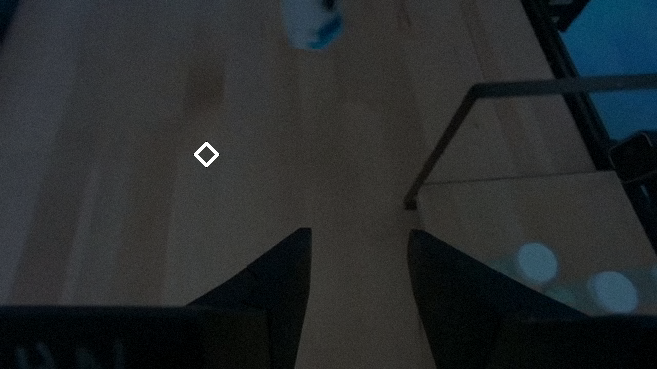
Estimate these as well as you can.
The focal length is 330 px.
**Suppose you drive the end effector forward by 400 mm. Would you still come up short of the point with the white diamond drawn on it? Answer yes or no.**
No

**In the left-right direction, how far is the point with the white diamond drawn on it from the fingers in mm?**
Left 151 mm

